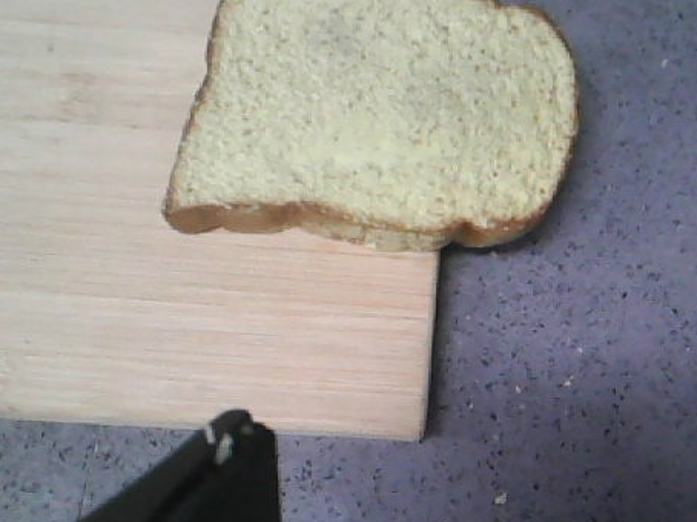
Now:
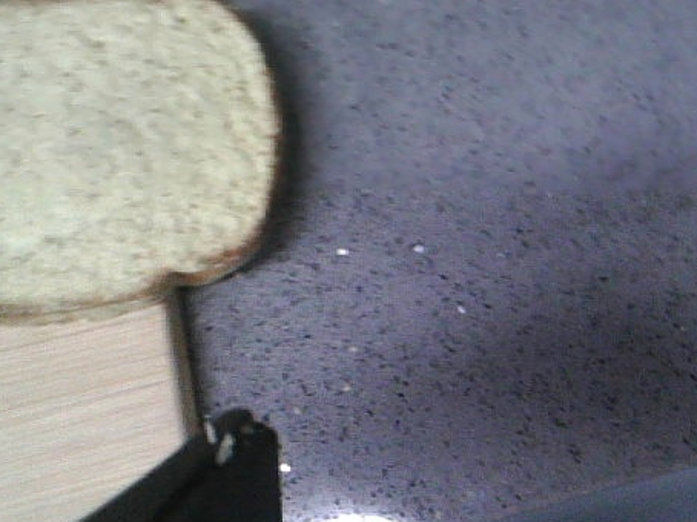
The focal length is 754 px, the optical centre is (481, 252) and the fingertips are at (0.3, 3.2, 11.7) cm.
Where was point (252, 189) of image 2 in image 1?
[545, 175]
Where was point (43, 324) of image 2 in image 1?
[337, 238]
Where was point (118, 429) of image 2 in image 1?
[372, 347]
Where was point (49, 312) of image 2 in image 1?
[357, 223]
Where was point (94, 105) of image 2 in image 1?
[432, 72]
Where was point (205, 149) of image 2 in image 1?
[514, 132]
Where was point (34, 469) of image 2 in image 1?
[291, 358]
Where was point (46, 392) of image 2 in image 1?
[320, 296]
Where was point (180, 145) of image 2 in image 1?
[494, 123]
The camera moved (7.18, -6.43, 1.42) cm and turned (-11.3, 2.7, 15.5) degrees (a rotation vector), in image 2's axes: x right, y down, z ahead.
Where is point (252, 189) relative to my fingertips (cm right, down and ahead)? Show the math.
Match in image 1: (545, 175)
Lens distortion: small
With the camera's turn undone = (545, 175) rotated by (11.3, -2.7, -15.5) degrees = (467, 11)
Parallax in x = 467 - 252 = 215 px
Pixels from centre = 467 - 481 = -14 px
Depth = (focal length · move right - pixels from centre · move ahead) / parallax = (754 · 7.18 - (-14) · 1.42) / 215 = (5413.72 - (-19.88)) / 215 = 5433.6 / 215 = 25.3 cm
Right of the camera = (x - centre x) · depth / focal length = (252 - 481) · 25.3 / 754 = -7.7 cm
Down from the camera = (y - centre y) · depth / focal length = (189 - 252) · 25.3 / 754 = -2.1 cm
Offset = (right, down, depth) - fingertips = (-7.7, -2.1, 25.3) - (0.3, 3.2, 11.7) = (-8.0, -5.3, 13.6) cm
Between the fingers? no
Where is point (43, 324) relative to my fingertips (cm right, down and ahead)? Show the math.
Match in image 1: (337, 238)
Lens distortion: small
With the camera's turn undone = (337, 238) rotated by (11.3, -2.7, -15.5) degrees = (278, 133)
Parallax in x = 278 - 43 = 235 px
Pixels from centre = 278 - 481 = -203 px
Depth = (focal length · move right - pixels from centre · move ahead) / parallax = (754 · 7.18 - (-203) · 1.42) / 235 = (5413.72 - (-288.26)) / 235 = 5701.98 / 235 = 24.3 cm
Right of the camera = (x - centre x) · depth / focal length = (43 - 481) · 24.3 / 754 = -14.1 cm
Down from the camera = (y - centre y) · depth / focal length = (324 - 252) · 24.3 / 754 = 2.3 cm
Offset = (right, down, depth) - fingertips = (-14.1, 2.3, 24.3) - (0.3, 3.2, 11.7) = (-14.4, -0.9, 12.6) cm
Between the fingers? no
